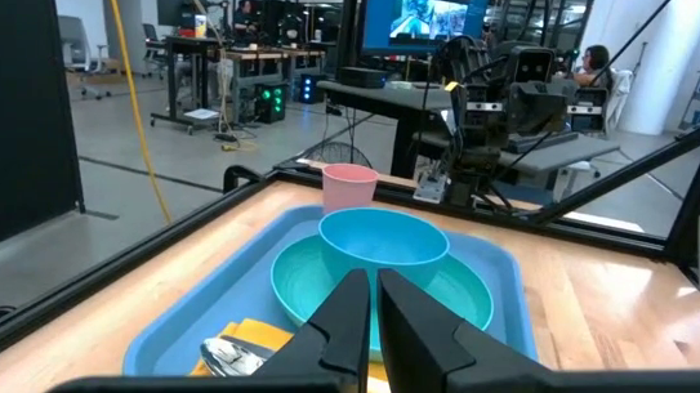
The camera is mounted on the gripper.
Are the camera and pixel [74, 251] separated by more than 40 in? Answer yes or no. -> yes
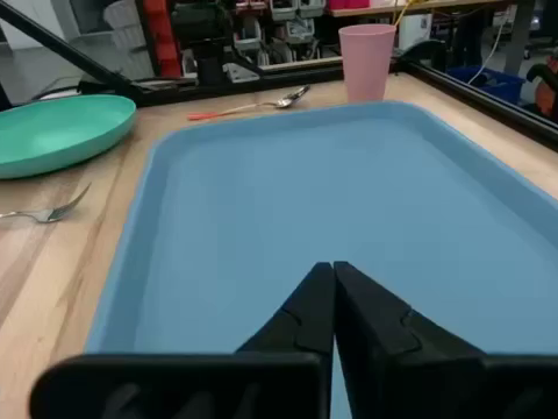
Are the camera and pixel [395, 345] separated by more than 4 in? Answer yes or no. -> no
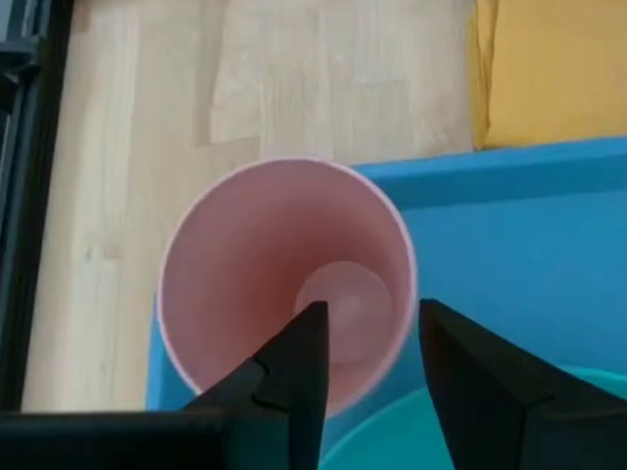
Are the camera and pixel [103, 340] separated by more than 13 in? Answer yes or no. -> no
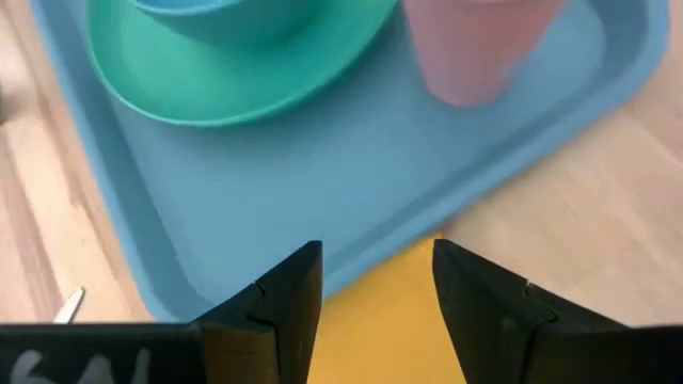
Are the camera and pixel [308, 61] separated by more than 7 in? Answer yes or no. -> yes
